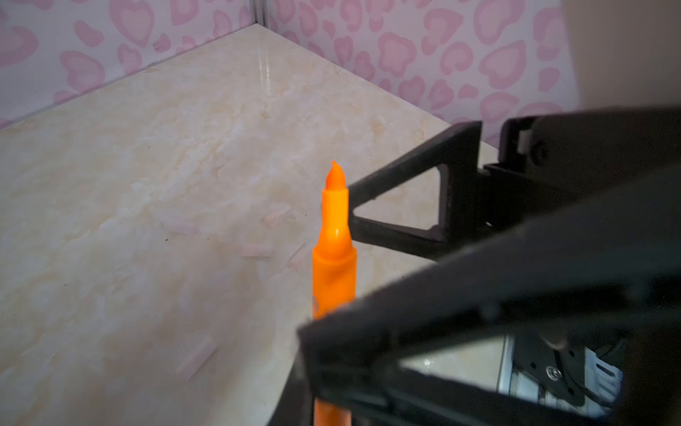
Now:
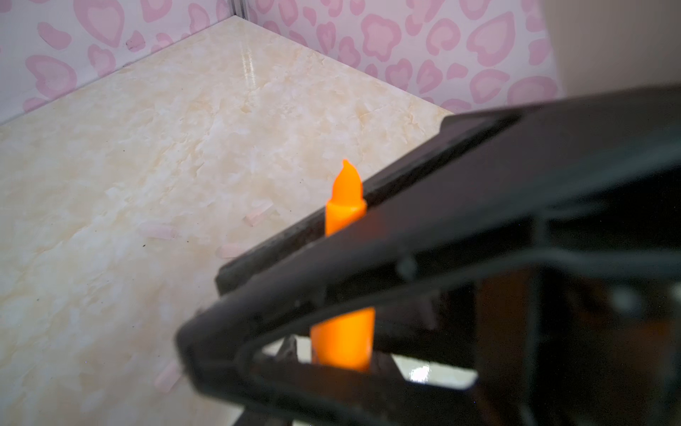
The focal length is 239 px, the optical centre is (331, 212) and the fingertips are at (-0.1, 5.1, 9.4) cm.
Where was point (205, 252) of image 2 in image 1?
[225, 250]
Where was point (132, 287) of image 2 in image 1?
[155, 279]
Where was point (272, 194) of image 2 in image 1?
[289, 198]
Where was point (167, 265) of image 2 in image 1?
[189, 260]
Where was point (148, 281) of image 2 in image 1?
[169, 274]
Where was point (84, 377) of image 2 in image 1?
[108, 362]
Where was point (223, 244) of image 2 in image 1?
[242, 243]
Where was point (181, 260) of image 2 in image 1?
[201, 256]
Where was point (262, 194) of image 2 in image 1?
[279, 197]
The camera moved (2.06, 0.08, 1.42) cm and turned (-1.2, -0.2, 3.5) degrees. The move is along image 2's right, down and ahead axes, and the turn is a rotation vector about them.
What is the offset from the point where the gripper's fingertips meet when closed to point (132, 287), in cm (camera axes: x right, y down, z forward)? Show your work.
Same point in image 1: (155, 279)
Lens distortion: small
With the camera's turn undone = (155, 279) rotated by (1.2, 0.2, -3.5) degrees = (162, 284)
Parallax in x = 162 - 132 = 30 px
Pixels from centre = 162 - 331 = -169 px
Depth = (focal length * move right - pixels from centre * move ahead) / parallax = (239 * 2.06 - (-169) * 1.42) / 30 = (492.34 - (-239.98)) / 30 = 732.32 / 30 = 24.4 cm
Right of the camera ~ -20.4 cm
Down from the camera ~ 7.2 cm
Offset = (right, down, depth) - fingertips = (-20.4, 7.2, 24.4) - (-0.1, 5.1, 9.4) = (-20.3, 2.1, 15.0) cm
Is that point where the fingertips would close? no
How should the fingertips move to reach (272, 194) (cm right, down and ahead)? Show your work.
Same point in image 1: (289, 198)
Lens distortion: small
With the camera's turn undone = (289, 198) rotated by (1.2, 0.2, -3.5) degrees = (289, 196)
Parallax in x = 289 - 272 = 17 px
Pixels from centre = 289 - 331 = -42 px
Depth = (focal length * move right - pixels from centre * move ahead) / parallax = (239 * 2.06 - (-42) * 1.42) / 17 = (492.34 - (-59.64)) / 17 = 551.98 / 17 = 32.5 cm
Right of the camera = (x - centre x) * depth / focal length = (272 - 331) * 32.5 / 239 = -8.0 cm
Down from the camera = (y - centre y) * depth / focal length = (194 - 212) * 32.5 / 239 = -2.4 cm
Offset = (right, down, depth) - fingertips = (-8.0, -2.4, 32.5) - (-0.1, 5.1, 9.4) = (-7.9, -7.5, 23.1) cm
Is that point where the fingertips would close? no
